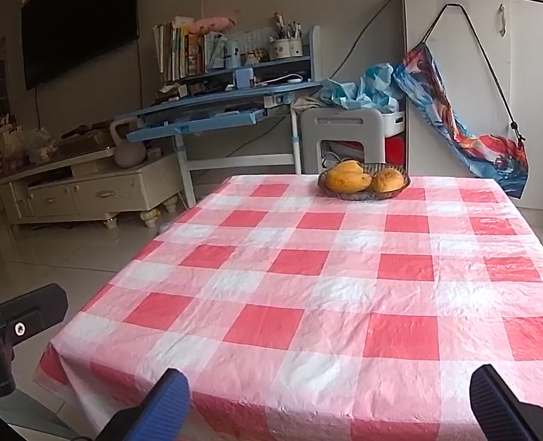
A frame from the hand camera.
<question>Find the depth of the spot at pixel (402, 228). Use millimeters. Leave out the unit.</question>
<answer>418</answer>
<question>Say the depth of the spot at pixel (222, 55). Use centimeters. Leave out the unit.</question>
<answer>155.9</answer>
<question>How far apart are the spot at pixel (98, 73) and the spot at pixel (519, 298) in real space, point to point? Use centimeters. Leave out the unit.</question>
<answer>234.2</answer>
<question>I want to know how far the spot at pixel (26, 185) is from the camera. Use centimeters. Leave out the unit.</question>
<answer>205.4</answer>
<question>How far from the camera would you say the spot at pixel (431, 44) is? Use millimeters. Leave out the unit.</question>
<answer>1103</answer>
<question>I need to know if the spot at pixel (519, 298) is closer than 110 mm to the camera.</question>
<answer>no</answer>
